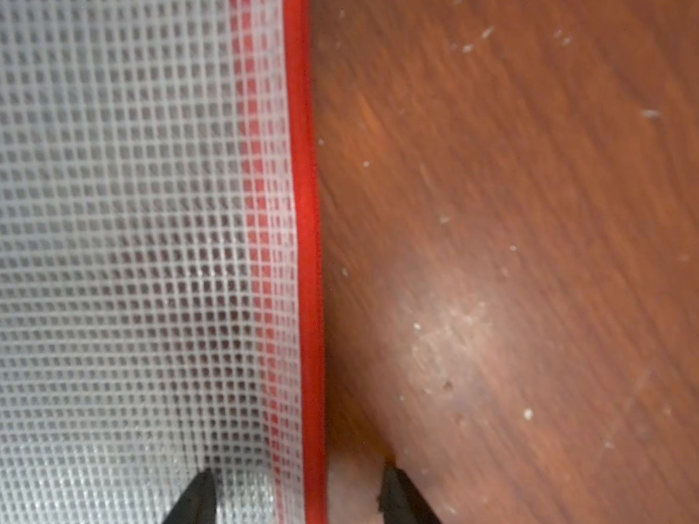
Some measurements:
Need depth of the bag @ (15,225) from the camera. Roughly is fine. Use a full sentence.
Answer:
In this image, the depth of the bag @ (15,225) is roughly 7 cm.
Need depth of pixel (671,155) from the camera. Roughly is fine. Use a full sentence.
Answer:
In this image, the depth of pixel (671,155) is roughly 9 cm.
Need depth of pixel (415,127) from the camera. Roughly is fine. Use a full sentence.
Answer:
In this image, the depth of pixel (415,127) is roughly 8 cm.
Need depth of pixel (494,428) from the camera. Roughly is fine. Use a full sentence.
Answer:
In this image, the depth of pixel (494,428) is roughly 9 cm.
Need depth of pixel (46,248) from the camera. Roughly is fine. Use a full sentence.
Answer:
In this image, the depth of pixel (46,248) is roughly 7 cm.
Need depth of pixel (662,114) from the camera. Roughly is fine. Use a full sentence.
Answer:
In this image, the depth of pixel (662,114) is roughly 8 cm.
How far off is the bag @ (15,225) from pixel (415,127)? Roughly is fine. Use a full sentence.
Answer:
Measured point to point, pixel (415,127) and the bag @ (15,225) are 9 cm apart.
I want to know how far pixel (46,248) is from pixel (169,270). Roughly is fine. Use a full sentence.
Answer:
Between pixel (46,248) and pixel (169,270), the distance is 3 cm.
